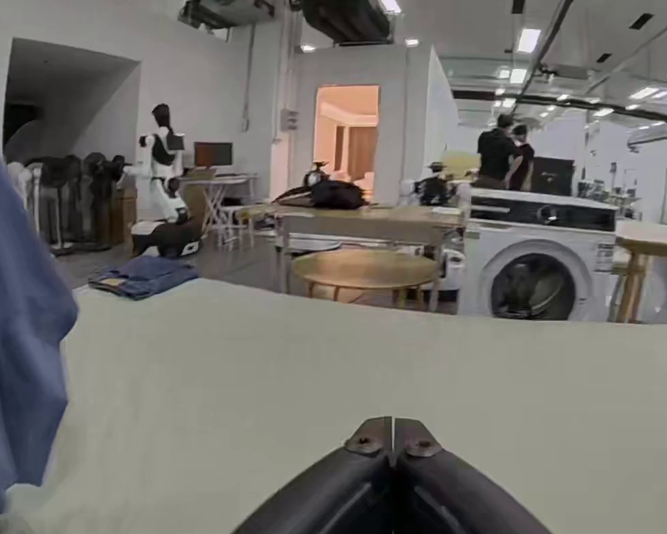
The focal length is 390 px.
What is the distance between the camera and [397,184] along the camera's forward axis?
243.92 inches

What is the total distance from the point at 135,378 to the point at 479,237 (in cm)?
118.1

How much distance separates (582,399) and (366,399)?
355mm

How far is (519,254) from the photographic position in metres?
1.294

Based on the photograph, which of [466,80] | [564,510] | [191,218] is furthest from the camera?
[466,80]

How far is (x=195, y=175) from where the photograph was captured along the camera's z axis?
5.021 metres

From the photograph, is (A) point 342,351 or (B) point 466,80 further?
(B) point 466,80

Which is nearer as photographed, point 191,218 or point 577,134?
point 191,218

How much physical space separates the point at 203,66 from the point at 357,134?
300.9 centimetres

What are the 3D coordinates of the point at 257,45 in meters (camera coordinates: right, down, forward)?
(-1.379, -3.657, 5.714)

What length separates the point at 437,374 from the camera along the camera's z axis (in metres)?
0.639

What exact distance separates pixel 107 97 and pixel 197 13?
6.132 ft

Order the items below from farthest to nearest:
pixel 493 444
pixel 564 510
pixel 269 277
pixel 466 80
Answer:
pixel 466 80
pixel 269 277
pixel 493 444
pixel 564 510

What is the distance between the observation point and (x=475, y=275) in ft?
4.525

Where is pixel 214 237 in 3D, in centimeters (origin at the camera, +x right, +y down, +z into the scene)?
(-153.3, -36.3, 483.7)

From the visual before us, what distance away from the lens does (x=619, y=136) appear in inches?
232.32

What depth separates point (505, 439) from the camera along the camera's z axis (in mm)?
452

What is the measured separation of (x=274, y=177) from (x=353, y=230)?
4927mm

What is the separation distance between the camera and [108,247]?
13.861 ft

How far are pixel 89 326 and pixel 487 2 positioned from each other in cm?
948.3

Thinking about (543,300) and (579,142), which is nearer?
(543,300)

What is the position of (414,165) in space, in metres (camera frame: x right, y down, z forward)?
(1.309, -1.669, 6.054)

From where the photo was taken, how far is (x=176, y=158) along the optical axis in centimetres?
374.6
